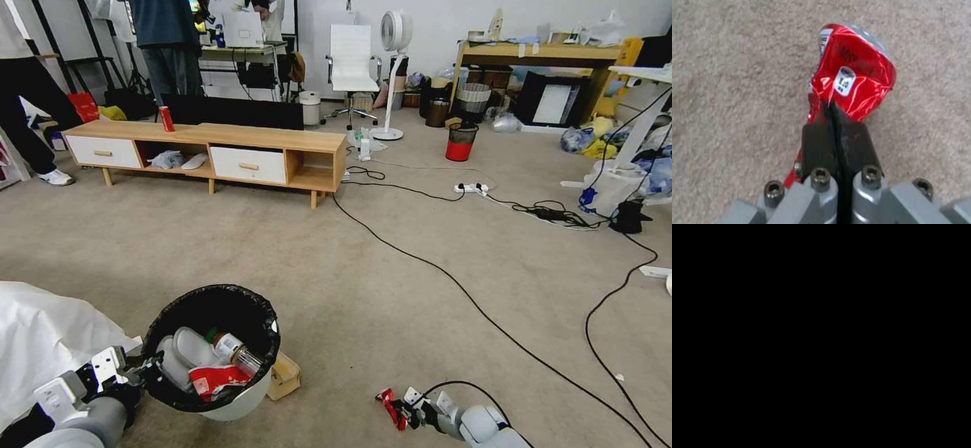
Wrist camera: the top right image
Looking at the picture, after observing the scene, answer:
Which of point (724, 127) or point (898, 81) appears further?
point (898, 81)

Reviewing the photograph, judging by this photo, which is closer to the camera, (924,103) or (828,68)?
(828,68)

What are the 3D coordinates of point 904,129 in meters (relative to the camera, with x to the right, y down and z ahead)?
(0.064, 0.010, 0.183)

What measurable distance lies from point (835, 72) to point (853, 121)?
1.24 inches

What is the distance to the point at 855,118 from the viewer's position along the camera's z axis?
0.146 m

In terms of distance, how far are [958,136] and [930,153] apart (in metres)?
0.029

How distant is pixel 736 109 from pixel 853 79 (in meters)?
0.083

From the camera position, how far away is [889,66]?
145 millimetres

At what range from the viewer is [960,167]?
0.597ft

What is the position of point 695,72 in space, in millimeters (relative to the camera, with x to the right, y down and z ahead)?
(-91, -22, 163)

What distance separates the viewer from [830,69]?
0.144m

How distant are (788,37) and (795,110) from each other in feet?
0.158

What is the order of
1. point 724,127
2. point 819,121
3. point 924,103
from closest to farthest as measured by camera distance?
1. point 819,121
2. point 724,127
3. point 924,103

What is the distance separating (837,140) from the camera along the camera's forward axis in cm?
11.6

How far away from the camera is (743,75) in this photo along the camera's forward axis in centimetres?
17.0

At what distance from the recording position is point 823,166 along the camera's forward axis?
3.91 inches

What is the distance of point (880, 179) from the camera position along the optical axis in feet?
0.306

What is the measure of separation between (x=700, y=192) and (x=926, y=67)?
0.190m

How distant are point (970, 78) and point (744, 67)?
0.628ft

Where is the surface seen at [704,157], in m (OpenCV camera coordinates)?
(-0.077, 0.022, 0.148)

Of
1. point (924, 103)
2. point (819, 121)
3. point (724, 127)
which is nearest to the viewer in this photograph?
point (819, 121)

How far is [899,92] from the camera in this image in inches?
7.57

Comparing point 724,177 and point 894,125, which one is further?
point 894,125
